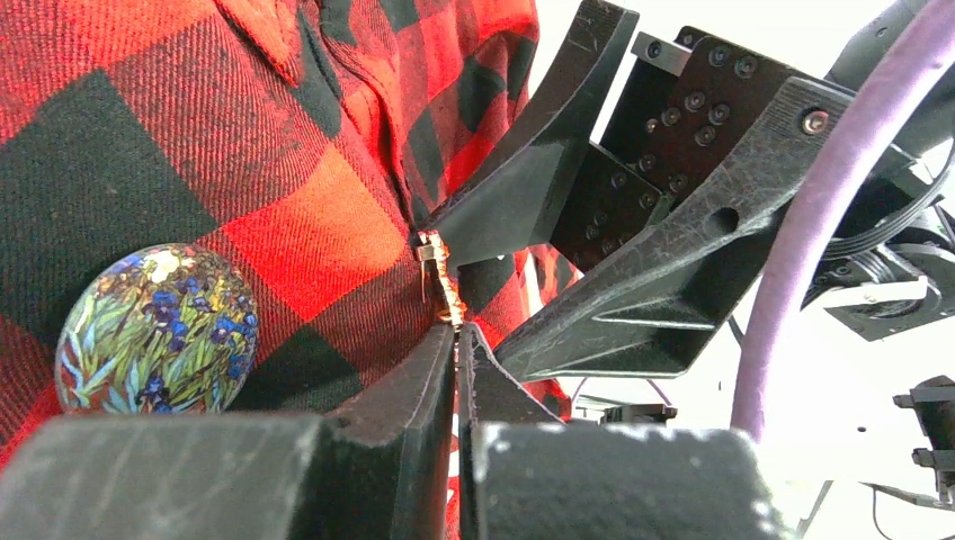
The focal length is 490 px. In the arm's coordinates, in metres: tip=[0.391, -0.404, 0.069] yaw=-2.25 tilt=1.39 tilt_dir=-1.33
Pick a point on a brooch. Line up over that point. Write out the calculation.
Brooch: at (445, 281)
Spot straight below the gripper: (458, 331)
Error right in the image ≈ 0.014 m, after correcting for the viewing angle (in raw pixels, the point is left of the landing spot)
Error up in the image ≈ 0.015 m
Image right, in the arm's axes = (cos(yaw), sin(yaw)) = (cos(-2.25), sin(-2.25)) = (-0.628, -0.778)
Image up, in the arm's axes = (-sin(yaw), cos(yaw)) = (0.778, -0.628)
Move = error right * image right + error up * image up = 0.014 * (-0.628, -0.778) + 0.015 * (0.778, -0.628) = (0.003, -0.020) m
Goal = tip + move = (0.391, -0.404) + (0.003, -0.020) = (0.394, -0.424) m
Length of the move = sqrt(0.003^2 + (-0.020)^2) = 0.02022 m
Lined up already (within 0.02 m)? 0.02022 >= 0.02, so no
